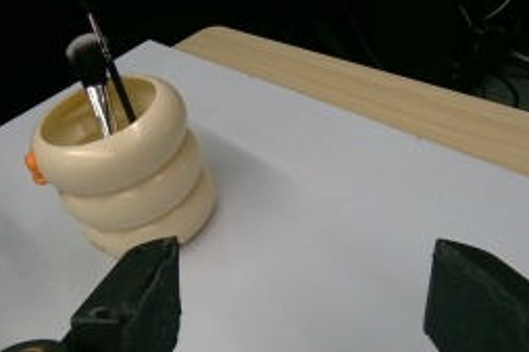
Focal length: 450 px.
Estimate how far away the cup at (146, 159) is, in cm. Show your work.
Real size ≈ 9.3 cm
Opposite edges: (59, 193), (195, 141)
Size in the image = √((195 − 59)² + (193 − 141)²) = 146 px
Depth = focal length × real size / size in the image = 450 × 9.3 / 146 = 28.7 cm
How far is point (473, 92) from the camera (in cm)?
151.9
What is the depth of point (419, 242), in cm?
28.6
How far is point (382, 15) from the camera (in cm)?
132.5
